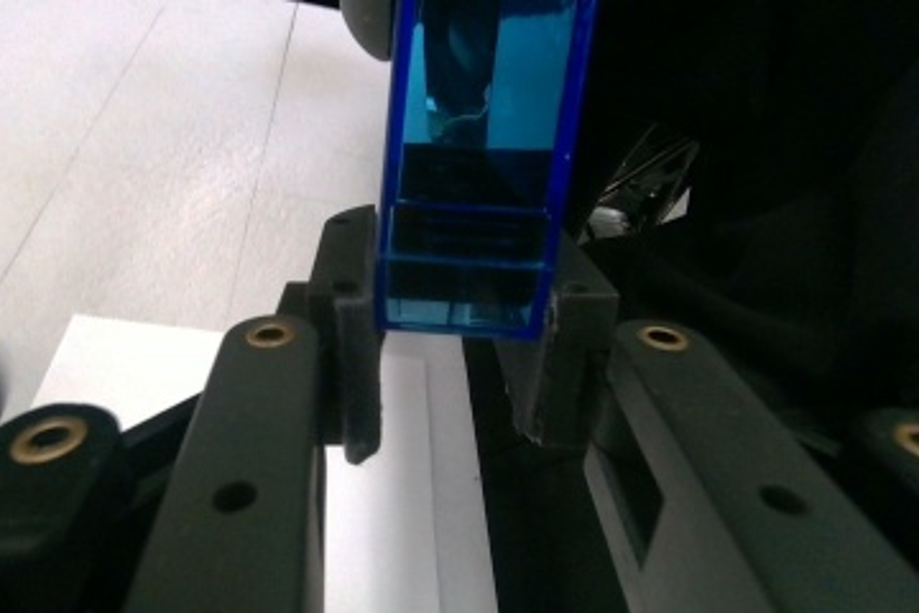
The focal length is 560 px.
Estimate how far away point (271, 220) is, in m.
0.288
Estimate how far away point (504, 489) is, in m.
0.229
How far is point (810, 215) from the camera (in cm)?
28.8
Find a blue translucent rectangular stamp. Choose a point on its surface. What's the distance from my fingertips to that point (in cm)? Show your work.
Where the fingertips would meet: at (422, 282), depth ≈ 10.8 cm
Blue translucent rectangular stamp: at (491, 54), depth ≈ 8.4 cm
Ahead = object depth − fingertip depth = 8.4 − 10.8 = -2.4 cm
Right of the fingertips ≈ 0.9 cm
Down from the fingertips ≈ -3.4 cm
Straight-line distance = √(ahead² + right² + down²) = √((-2.4)² + 0.9² + (-3.4)²) = 4.3 cm
